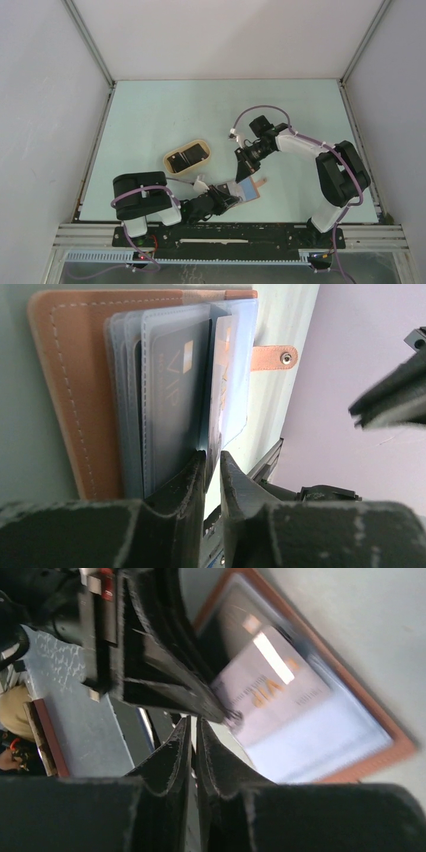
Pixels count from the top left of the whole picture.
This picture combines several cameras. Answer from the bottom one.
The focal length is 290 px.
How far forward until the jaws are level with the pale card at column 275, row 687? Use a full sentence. The axial distance from the jaws to the pale card at column 275, row 687 is 1.6 inches.
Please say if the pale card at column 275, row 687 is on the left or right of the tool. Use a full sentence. The pale card at column 275, row 687 is positioned to the gripper's right.
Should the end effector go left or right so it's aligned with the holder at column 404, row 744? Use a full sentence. To line up with the holder at column 404, row 744, the gripper must shift right.
